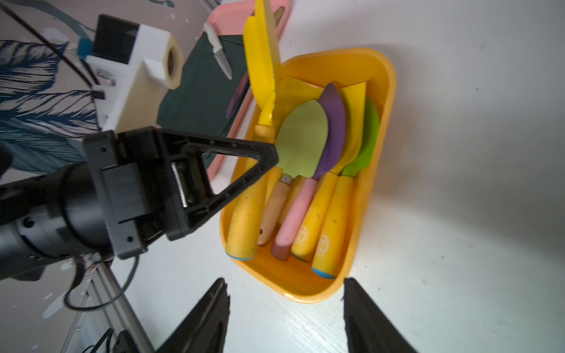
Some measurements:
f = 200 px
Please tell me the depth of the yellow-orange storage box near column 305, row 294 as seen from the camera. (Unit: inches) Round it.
around 7 inches
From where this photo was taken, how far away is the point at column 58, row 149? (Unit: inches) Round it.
around 15 inches
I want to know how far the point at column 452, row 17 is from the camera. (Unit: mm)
around 231 millimetres
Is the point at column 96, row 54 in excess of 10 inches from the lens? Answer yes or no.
no
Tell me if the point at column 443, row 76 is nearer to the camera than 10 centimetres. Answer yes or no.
no
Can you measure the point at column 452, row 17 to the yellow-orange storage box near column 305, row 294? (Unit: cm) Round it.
around 33 centimetres
